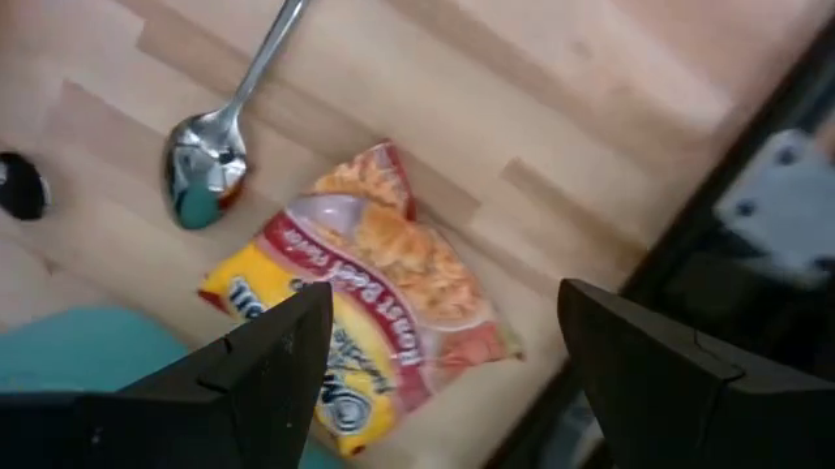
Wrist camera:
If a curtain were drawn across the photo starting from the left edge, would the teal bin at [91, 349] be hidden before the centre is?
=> yes
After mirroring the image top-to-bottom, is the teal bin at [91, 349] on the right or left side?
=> left
